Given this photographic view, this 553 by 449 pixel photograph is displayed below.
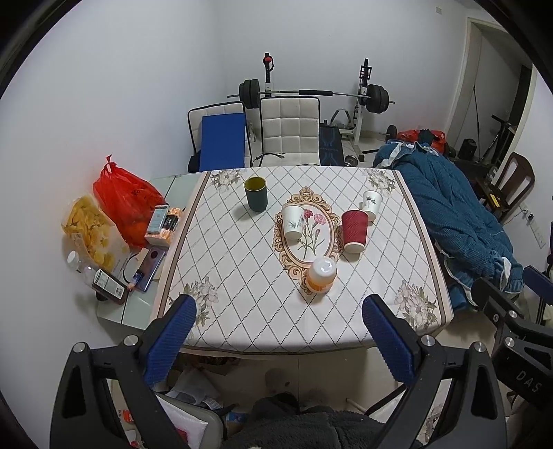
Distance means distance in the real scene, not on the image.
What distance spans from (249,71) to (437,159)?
6.906 feet

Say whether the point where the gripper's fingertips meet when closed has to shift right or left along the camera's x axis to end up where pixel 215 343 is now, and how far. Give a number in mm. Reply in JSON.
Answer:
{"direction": "left", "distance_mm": 162}

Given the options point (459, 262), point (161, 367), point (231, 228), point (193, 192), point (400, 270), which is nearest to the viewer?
point (161, 367)

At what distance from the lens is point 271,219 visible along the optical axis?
70.8 centimetres

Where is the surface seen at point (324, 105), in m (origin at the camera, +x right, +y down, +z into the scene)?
(0.537, -1.505, 2.109)

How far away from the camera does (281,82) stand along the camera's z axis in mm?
1885

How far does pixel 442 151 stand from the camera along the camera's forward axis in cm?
191.1

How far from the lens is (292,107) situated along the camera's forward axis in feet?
4.04

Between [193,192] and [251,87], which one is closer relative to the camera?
[193,192]

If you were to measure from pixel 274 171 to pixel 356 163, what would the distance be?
56.84 inches

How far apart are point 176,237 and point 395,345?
72.4 centimetres

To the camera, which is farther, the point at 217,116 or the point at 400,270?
the point at 217,116

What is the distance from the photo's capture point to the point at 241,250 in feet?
2.11

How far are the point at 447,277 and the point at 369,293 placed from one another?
103.7 centimetres

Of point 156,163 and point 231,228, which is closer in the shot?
point 231,228

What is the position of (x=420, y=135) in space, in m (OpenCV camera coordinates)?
(1.724, -1.198, 1.938)

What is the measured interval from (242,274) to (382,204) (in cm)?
56.2

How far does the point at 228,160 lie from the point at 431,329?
1339mm

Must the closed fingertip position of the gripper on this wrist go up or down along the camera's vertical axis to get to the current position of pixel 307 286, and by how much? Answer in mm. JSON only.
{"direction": "down", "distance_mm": 103}

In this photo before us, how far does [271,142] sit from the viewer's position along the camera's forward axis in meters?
1.42

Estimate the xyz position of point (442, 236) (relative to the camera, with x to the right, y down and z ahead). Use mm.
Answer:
(1073, 13, 1084)

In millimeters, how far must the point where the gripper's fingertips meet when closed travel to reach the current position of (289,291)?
444

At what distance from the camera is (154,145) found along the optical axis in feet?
2.98

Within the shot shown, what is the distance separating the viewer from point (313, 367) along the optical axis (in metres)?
1.00

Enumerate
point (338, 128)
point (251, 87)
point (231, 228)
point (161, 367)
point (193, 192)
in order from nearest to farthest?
point (161, 367)
point (231, 228)
point (193, 192)
point (251, 87)
point (338, 128)

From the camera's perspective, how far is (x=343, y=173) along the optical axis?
2.766 feet

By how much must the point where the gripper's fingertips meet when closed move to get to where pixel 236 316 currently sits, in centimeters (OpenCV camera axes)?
(-10.8, 17.9, 39.0)
